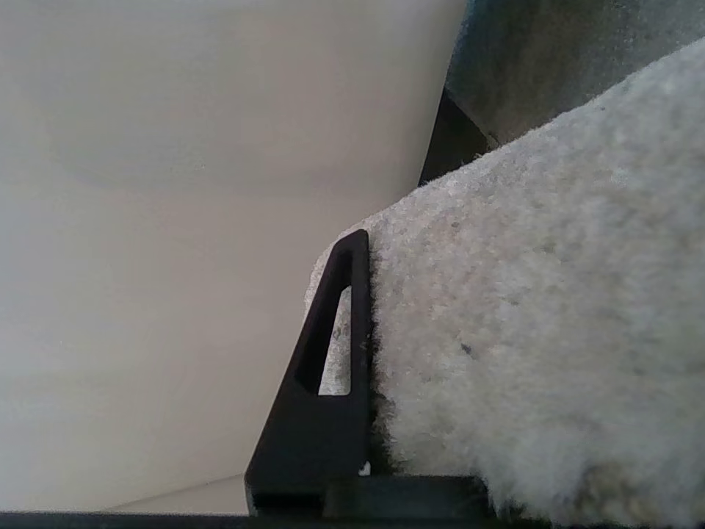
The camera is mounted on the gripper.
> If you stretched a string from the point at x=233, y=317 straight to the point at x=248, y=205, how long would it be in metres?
0.108
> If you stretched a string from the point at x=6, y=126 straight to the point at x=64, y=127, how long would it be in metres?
0.019
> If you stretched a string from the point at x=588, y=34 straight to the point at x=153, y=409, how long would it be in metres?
0.448
